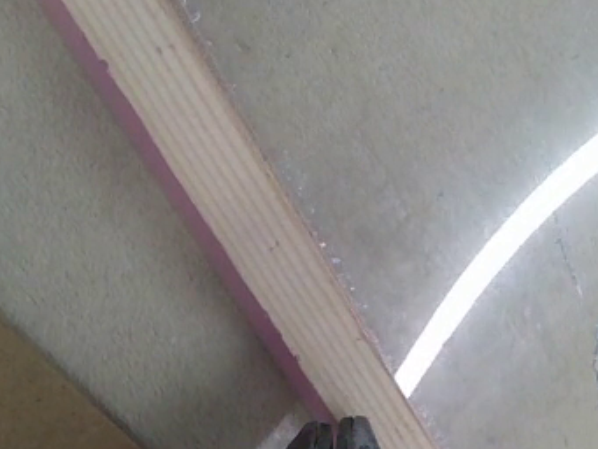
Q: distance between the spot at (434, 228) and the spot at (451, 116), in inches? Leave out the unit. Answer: 1.0
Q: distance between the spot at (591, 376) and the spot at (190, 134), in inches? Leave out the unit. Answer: 5.0
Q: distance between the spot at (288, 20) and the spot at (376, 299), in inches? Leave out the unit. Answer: 2.5
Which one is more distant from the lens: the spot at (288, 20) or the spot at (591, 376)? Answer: spot at (591, 376)
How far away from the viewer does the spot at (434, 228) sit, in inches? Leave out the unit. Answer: 6.9
